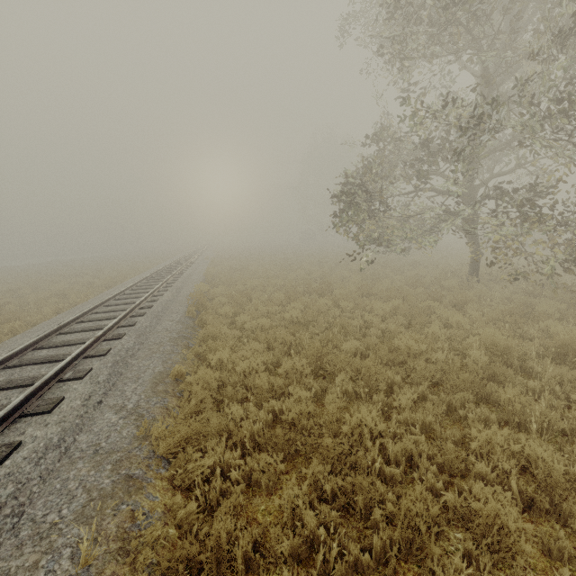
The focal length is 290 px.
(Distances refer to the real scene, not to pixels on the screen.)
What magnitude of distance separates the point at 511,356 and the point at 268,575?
616 cm

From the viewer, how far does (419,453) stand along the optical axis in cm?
394

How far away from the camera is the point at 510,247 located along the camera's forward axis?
8336 mm

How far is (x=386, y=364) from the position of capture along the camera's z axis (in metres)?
6.45

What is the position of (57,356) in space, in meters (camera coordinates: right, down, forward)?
(-5.23, 1.56, 6.53)

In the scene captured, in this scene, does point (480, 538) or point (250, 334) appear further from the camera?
point (250, 334)

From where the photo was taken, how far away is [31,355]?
6.82 m

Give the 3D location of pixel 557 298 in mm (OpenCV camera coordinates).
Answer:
(9045, 347, 9664)

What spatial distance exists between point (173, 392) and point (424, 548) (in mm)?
4402

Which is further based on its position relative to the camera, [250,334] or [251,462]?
[250,334]

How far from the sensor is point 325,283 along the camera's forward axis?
45.8 feet

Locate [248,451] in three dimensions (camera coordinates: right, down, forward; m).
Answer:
(-0.59, 2.45, 4.32)

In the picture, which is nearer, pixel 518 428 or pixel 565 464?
pixel 565 464

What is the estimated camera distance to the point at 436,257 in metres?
22.3

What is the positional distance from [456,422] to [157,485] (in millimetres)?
4578

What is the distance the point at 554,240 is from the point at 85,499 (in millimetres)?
11352

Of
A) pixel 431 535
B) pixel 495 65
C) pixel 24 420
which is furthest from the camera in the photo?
pixel 495 65

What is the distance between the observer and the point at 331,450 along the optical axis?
3.66 metres

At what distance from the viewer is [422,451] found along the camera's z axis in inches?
155

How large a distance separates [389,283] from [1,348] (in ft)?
45.6

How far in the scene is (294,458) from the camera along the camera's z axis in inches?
167

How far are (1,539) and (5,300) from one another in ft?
53.5

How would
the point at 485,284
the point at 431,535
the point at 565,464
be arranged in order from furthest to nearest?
the point at 485,284 → the point at 565,464 → the point at 431,535
